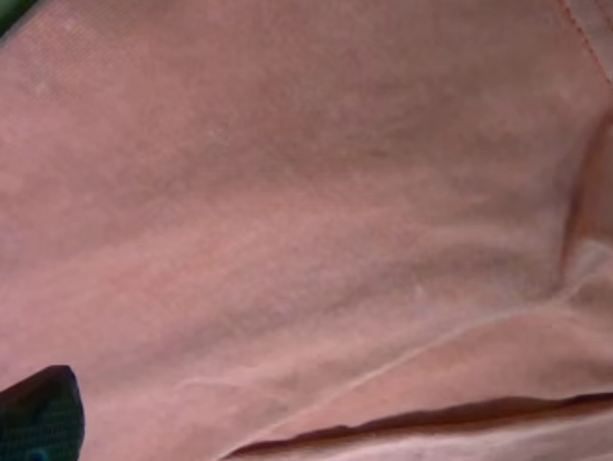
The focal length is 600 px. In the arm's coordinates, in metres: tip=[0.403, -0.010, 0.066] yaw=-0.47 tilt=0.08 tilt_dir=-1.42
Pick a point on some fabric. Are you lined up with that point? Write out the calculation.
Fabric: pixel (312, 187)
Where the gripper would land: (358, 186)
Error right in the picture ≈ -0.012 m
Error up in the picture ≈ -0.001 m
Picture right, in the arm's axes = (cos(yaw), sin(yaw)) = (cos(-0.47), sin(-0.47)) = (0.892, -0.453)
Picture up, in the arm's axes = (-sin(yaw), cos(yaw)) = (0.453, 0.892)
Move = error right · picture right + error up · picture up = -0.012 · (0.892, -0.453) + (-0.001) · (0.453, 0.892) = (-0.011, 0.005) m
New position = tip + move = (0.403, -0.010) + (-0.011, 0.005) = (0.392, -0.005) m
Distance to move = √((-0.011)² + 0.005²) = 0.012 m
Lined up (within 0.02 m)? 0.012 < 0.02, so yes
